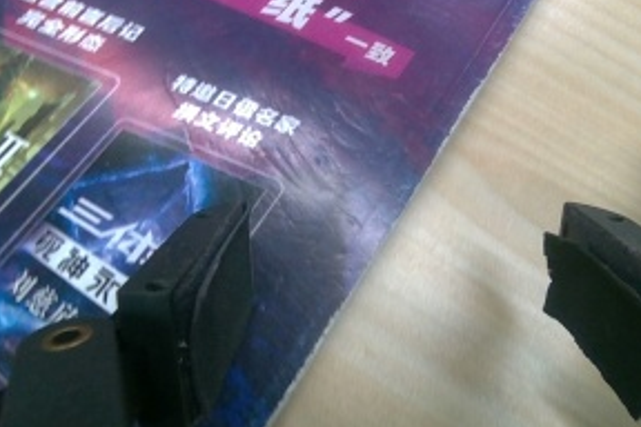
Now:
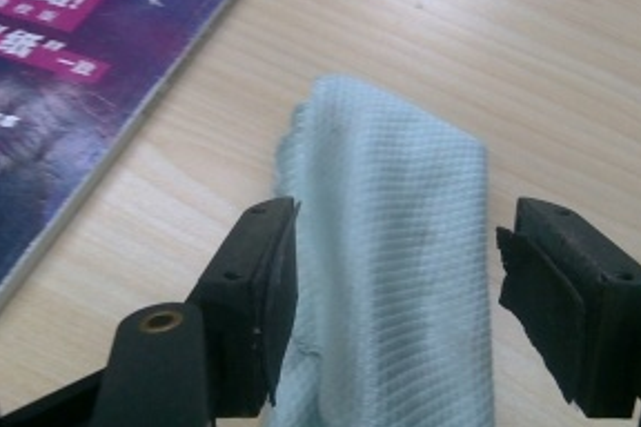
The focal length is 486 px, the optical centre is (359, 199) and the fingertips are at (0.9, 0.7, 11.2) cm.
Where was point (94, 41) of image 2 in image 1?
[390, 13]
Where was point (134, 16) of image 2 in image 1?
out of view
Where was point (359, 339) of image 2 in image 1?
out of view
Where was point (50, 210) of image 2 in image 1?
[351, 270]
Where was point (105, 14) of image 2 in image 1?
out of view
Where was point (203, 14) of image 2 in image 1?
out of view
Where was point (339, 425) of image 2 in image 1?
out of view
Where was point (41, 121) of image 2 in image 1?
[329, 129]
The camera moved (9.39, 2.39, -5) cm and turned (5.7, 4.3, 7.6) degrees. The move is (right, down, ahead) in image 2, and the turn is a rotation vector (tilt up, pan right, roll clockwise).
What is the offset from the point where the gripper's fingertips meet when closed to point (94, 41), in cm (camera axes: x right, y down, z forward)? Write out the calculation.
Match in image 1: (390, 13)
Lens distortion: small
Without the rotation = (390, 13) rotated by (-5.7, -4.3, -7.6) degrees = (332, 66)
Parallax in x = 332 - 94 = 238 px
Pixels from centre = 332 - 359 = -27 px
Depth = (focal length * move right - pixels from centre * move ahead) / parallax = (486 * 9.39 - (-27) * (-5)) / 238 = (4563.54 - 135) / 238 = 4428.54 / 238 = 18.6 cm
Right of the camera ≈ -10.3 cm
Down from the camera ≈ -6.2 cm
Offset = (right, down, depth) - fingertips = (-10.3, -6.2, 18.6) - (0.9, 0.7, 11.2) = (-11.2, -6.9, 7.4) cm
Between the fingers? no
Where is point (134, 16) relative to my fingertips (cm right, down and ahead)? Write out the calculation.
Match in image 1: out of view, so can't triangulate
Depth ≈ 19.1 cm
Right of the camera = (x - centre x) * depth / focal length = (134 - 359) * 19.1 / 486 = -8.8 cm
Down from the camera = (y - centre y) * depth / focal length = (16 - 199) * 19.1 / 486 = -7.2 cm
Offset = (right, down, depth) - fingertips = (-8.8, -7.2, 19.1) - (0.9, 0.7, 11.2) = (-9.7, -7.9, 7.9) cm
Between the fingers? no
